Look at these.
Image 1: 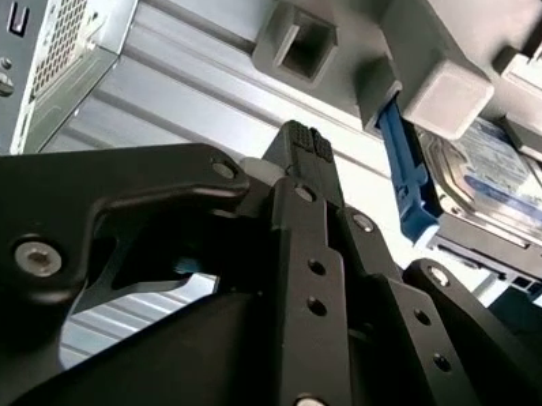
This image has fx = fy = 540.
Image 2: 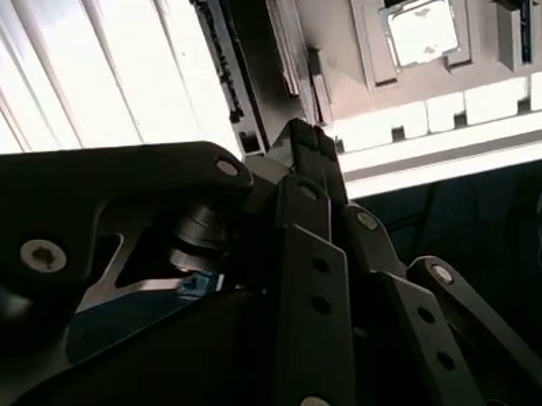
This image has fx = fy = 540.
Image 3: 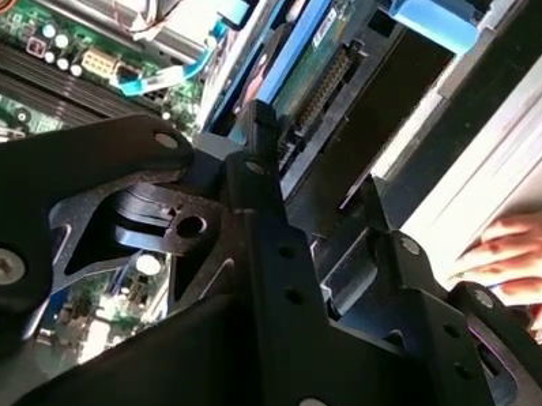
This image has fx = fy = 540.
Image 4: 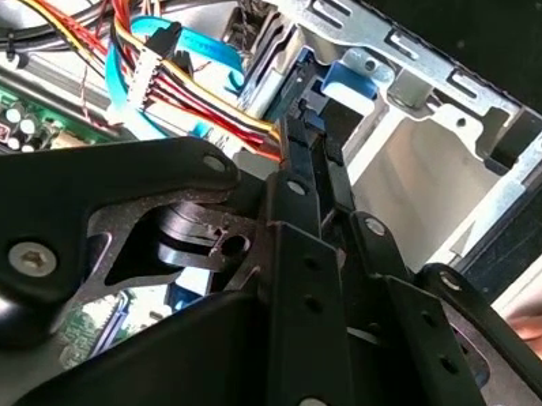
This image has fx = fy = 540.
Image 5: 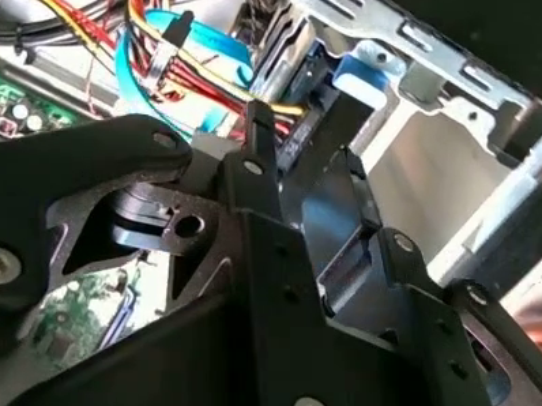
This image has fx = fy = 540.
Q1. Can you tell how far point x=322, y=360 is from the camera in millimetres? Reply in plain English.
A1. Point x=322, y=360 lies at roughly 74 millimetres from the camera.

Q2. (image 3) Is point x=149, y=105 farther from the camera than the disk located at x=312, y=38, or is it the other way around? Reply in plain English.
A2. Of point x=149, y=105 and the disk located at x=312, y=38, the one sitting further away is point x=149, y=105.

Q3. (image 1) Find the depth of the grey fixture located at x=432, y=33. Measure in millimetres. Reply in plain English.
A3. The range from the camera to the grey fixture located at x=432, y=33 is 243 millimetres.

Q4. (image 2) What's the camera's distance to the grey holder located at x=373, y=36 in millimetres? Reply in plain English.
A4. Measured from the camera, the grey holder located at x=373, y=36 is 298 millimetres away.

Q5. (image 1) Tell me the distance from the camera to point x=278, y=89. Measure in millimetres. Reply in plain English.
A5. The photo places point x=278, y=89 at a depth of 371 millimetres.

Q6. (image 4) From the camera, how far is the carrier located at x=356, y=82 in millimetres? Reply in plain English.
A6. The carrier located at x=356, y=82 is at a depth of 161 millimetres.

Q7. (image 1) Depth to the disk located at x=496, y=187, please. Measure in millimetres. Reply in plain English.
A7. The disk located at x=496, y=187 is at a depth of 276 millimetres.

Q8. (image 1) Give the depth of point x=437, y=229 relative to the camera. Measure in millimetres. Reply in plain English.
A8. The range from the camera to point x=437, y=229 is 227 millimetres.

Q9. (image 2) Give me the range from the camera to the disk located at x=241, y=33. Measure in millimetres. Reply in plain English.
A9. Looking through the camera, the disk located at x=241, y=33 is about 160 millimetres away.

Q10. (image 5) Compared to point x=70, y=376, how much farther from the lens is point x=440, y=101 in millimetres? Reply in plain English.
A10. How much farther point x=440, y=101 is than point x=70, y=376 from the camera: 106 millimetres.

